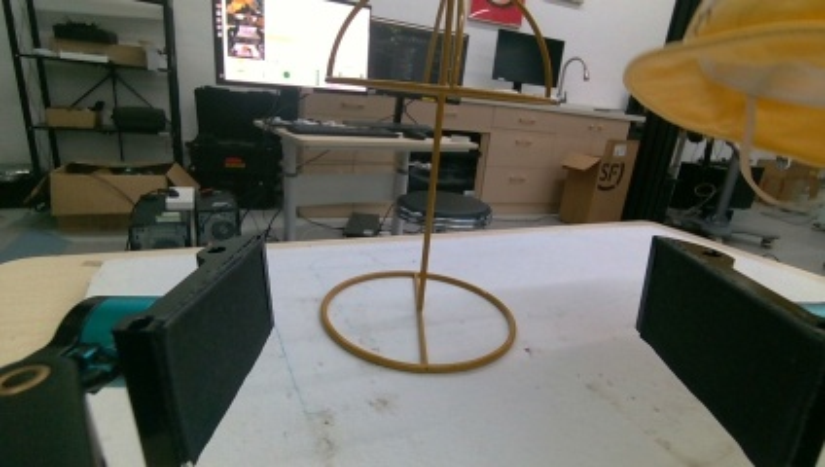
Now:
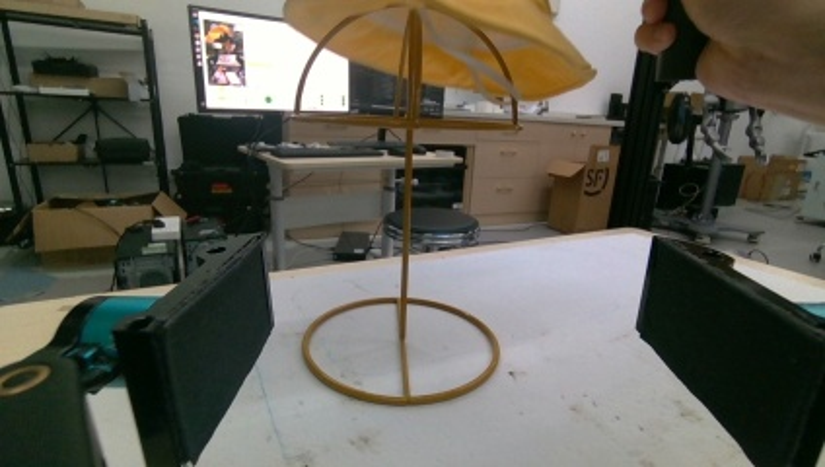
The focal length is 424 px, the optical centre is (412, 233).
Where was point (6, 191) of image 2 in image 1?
[25, 154]
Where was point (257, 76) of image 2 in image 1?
[277, 50]
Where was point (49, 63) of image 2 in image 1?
[70, 28]
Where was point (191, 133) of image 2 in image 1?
[207, 105]
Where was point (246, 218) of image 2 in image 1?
[258, 194]
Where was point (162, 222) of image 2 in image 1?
[176, 192]
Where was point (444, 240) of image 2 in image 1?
[456, 224]
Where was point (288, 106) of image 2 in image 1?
[307, 81]
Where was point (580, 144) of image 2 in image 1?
[597, 138]
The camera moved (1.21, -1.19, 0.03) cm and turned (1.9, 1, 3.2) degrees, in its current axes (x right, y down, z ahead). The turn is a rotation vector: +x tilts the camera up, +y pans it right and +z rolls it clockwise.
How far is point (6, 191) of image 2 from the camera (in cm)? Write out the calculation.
Same point in image 1: (25, 154)
Lens distortion: small
Corrected for the turn = (25, 154) rotated by (-1.9, -1, -3.2) degrees = (10, 189)
Shift in x = 10 - 6 = 4 px, too small to triangulate
Depth ≈ 246.3 cm
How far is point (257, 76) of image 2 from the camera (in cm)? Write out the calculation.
Same point in image 1: (277, 50)
Lens distortion: small
Corrected for the turn = (277, 50) rotated by (-1.9, -1, -3.2) degrees = (261, 73)
Shift in x = 261 - 257 = 4 px, too small to triangulate
Depth ≈ 162.9 cm
